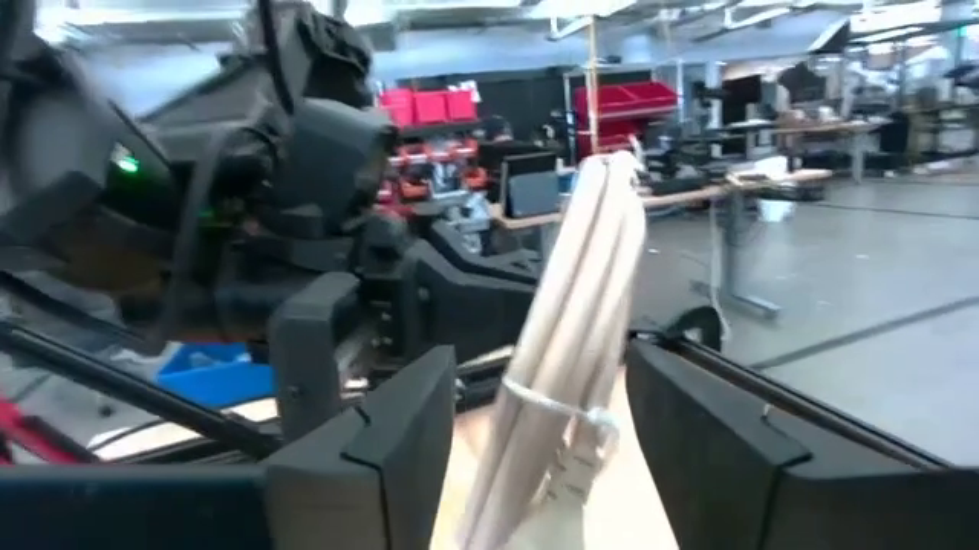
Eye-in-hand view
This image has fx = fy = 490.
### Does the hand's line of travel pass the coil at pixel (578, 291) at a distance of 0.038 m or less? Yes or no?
yes

